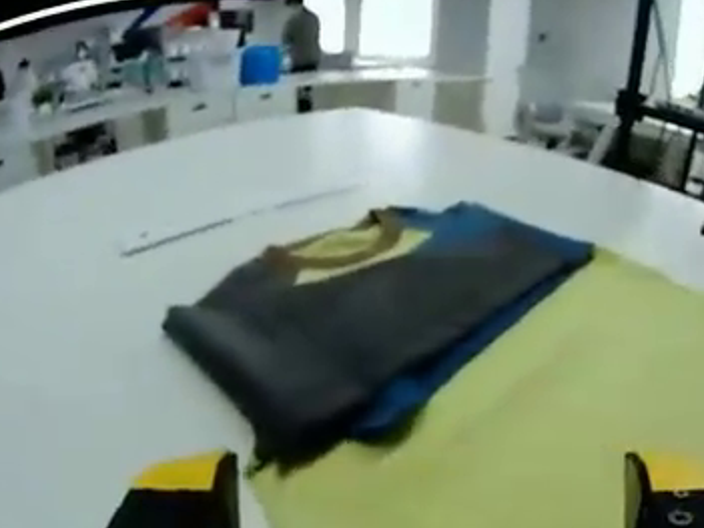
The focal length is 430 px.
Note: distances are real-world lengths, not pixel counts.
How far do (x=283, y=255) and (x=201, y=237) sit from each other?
11.6 cm

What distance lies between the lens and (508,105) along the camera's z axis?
13.386 ft

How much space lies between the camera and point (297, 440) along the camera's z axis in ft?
0.61

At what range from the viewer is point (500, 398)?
213 mm

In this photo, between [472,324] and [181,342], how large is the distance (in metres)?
0.19

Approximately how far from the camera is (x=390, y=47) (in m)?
5.13

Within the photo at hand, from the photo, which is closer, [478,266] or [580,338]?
[580,338]

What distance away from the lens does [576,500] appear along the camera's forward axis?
0.490 ft

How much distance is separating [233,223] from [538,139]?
3.33 metres

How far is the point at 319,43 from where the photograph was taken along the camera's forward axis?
14.130 ft

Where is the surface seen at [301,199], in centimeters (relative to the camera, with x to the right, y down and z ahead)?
(-6.0, -7.5, 50.1)

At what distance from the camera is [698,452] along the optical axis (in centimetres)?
15.3

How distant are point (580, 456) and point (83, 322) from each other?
35.3cm

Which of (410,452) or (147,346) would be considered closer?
(410,452)

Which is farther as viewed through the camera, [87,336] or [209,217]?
[209,217]

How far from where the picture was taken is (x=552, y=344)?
250 millimetres

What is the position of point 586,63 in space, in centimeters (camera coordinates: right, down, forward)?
(250.5, -229.7, 385.3)

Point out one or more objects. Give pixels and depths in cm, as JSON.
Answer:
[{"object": "folded garment", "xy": [374, 318], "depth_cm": 27.5}, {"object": "yellow template", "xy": [614, 446], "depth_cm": 17.1}]
